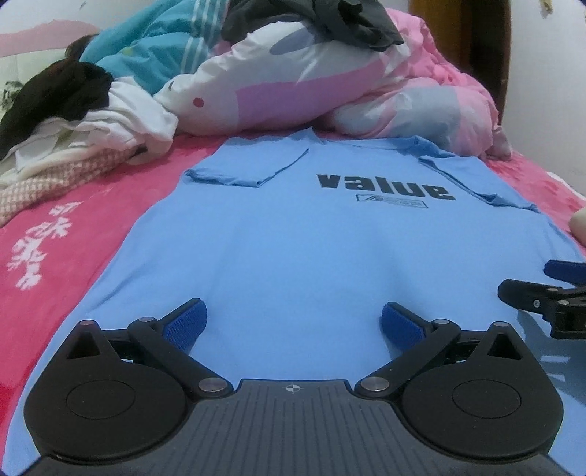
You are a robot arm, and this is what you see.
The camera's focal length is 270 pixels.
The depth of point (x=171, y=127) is 15.3 inches.
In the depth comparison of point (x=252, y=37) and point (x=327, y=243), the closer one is point (x=327, y=243).
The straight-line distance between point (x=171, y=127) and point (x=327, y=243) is 13.6 inches.
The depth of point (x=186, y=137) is 18.5 inches.
